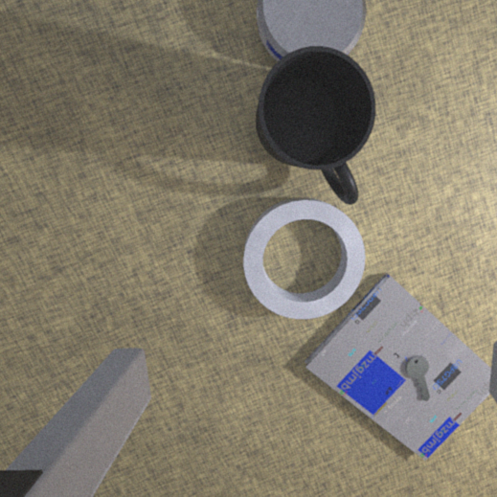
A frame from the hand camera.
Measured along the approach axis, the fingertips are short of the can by 0.236 m.
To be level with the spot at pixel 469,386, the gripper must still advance 0.264 m.
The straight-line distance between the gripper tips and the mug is 0.277 m.
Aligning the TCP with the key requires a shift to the right.
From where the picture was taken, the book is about 0.407 m away.
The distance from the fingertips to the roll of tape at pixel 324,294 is 0.252 m.
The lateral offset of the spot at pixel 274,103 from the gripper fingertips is 0.034 m to the left.
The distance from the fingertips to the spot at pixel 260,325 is 0.277 m.
